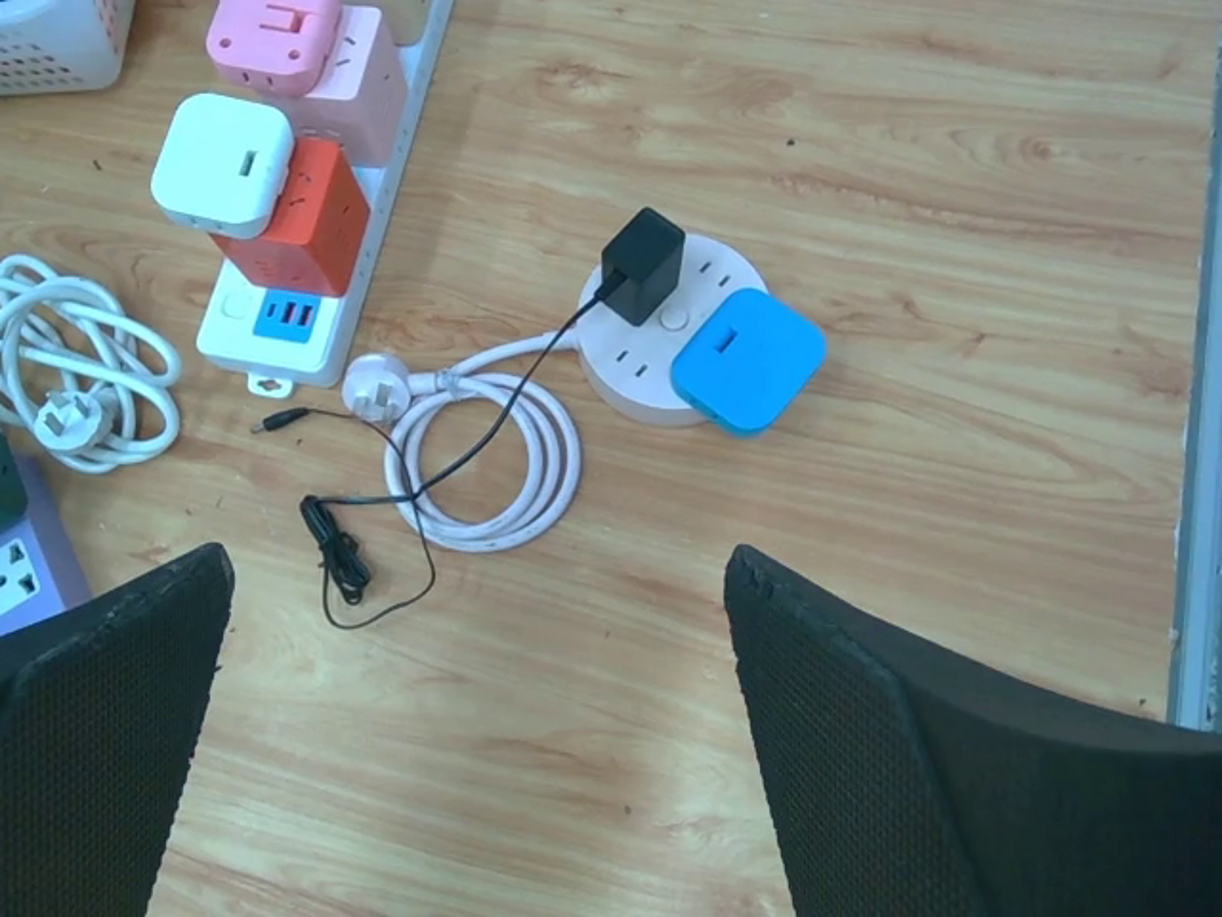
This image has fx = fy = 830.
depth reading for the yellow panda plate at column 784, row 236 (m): Not found.
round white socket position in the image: column 621, row 373
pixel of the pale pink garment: Pale pink garment not visible.
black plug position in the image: column 642, row 266
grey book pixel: Can't see any grey book.
